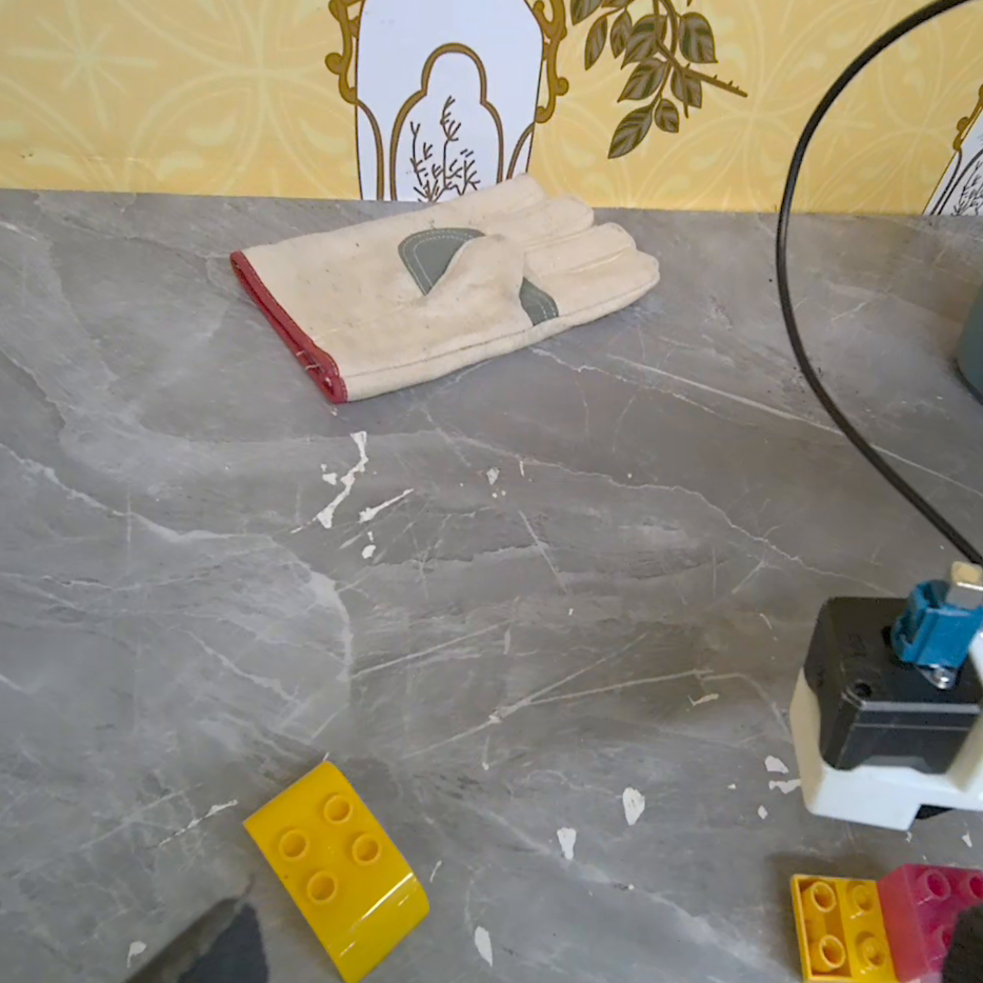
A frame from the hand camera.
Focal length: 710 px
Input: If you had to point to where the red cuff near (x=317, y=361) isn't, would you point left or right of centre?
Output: right
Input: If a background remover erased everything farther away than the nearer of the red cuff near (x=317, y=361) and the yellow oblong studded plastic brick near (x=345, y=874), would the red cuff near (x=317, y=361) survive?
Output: no
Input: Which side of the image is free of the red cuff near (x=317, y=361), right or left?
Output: right
